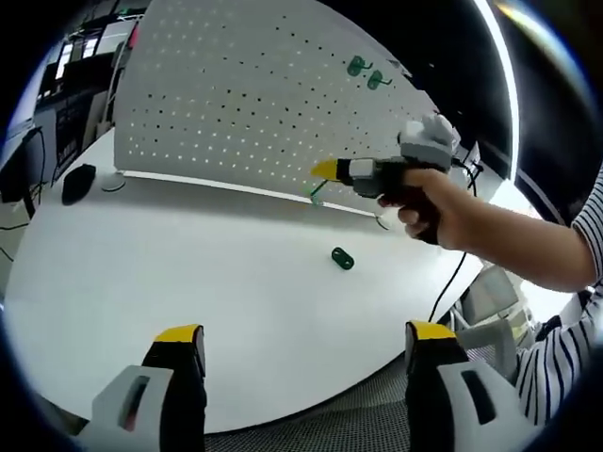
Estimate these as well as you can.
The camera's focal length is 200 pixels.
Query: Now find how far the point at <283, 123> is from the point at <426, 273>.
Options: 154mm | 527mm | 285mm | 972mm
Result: 527mm
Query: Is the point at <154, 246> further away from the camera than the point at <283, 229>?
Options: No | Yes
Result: No
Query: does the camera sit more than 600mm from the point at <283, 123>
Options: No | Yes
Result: No
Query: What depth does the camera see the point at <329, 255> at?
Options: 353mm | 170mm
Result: 353mm
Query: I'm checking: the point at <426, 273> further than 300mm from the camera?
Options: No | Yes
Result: Yes
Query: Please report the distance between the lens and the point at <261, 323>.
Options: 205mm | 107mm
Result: 205mm
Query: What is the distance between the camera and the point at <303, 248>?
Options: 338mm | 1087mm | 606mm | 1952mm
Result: 338mm
